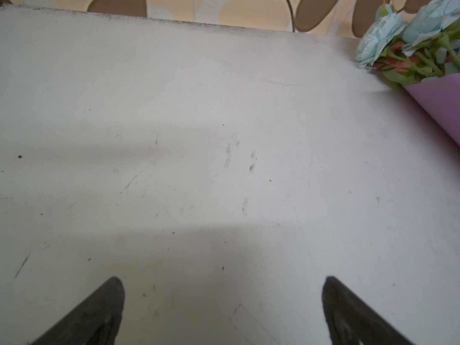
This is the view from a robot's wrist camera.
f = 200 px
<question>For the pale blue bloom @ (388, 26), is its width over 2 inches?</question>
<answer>no</answer>
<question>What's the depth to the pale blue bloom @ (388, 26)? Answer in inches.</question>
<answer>11.2 inches</answer>
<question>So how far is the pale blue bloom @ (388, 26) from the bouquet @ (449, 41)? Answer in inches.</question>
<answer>2.9 inches</answer>
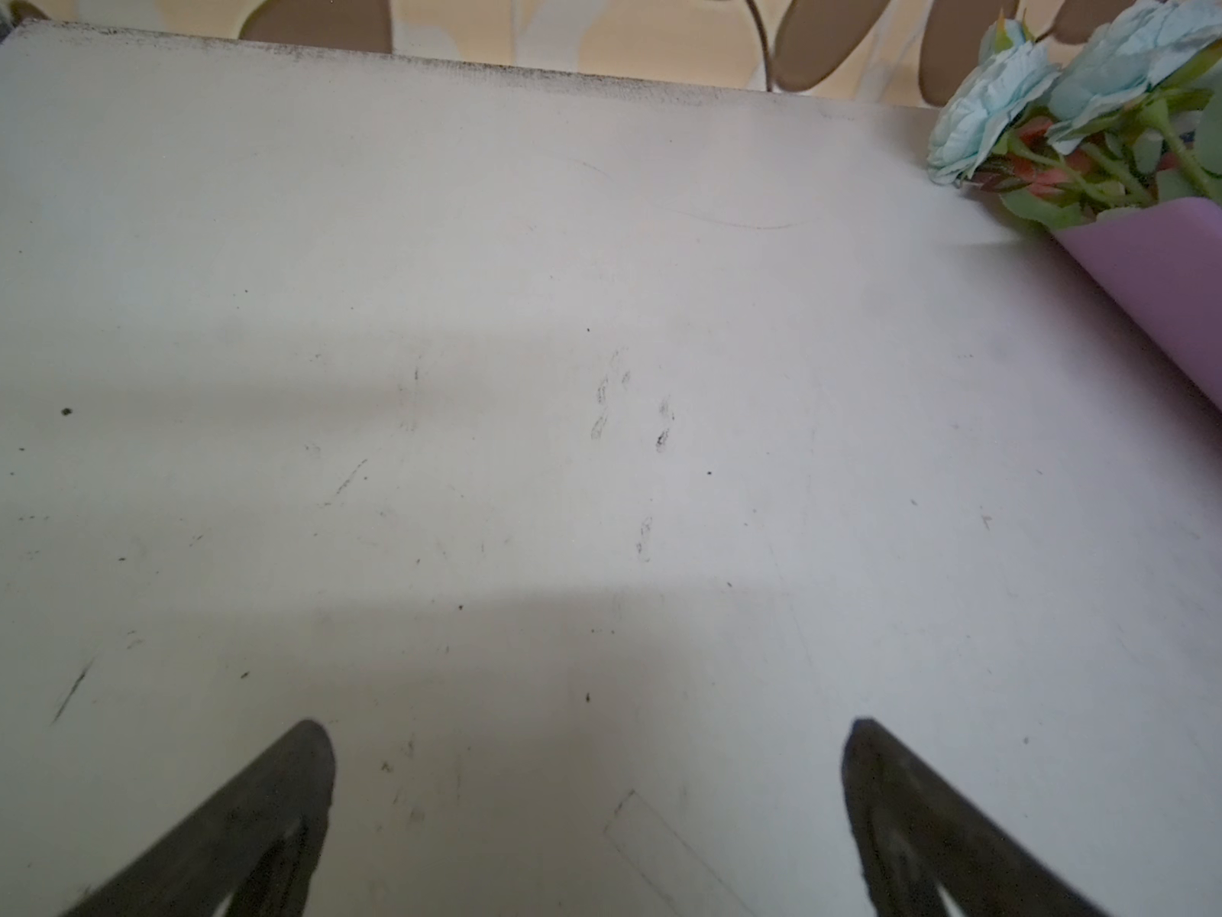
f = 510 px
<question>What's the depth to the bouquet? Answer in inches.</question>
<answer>10.1 inches</answer>
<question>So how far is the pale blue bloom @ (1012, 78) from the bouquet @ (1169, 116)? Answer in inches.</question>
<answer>2.9 inches</answer>
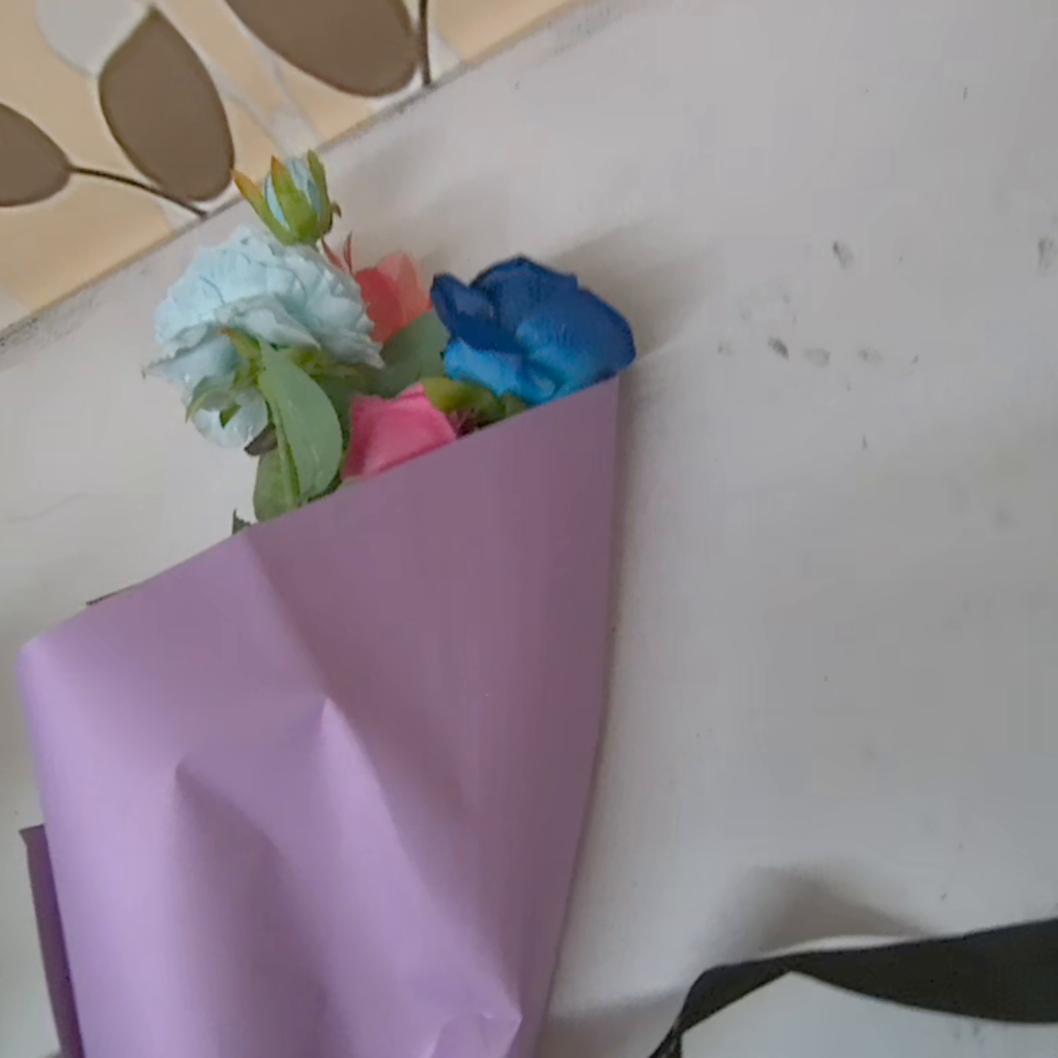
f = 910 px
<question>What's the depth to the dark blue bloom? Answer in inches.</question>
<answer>11.7 inches</answer>
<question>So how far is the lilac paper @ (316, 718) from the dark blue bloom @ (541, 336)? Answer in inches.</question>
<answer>5.6 inches</answer>
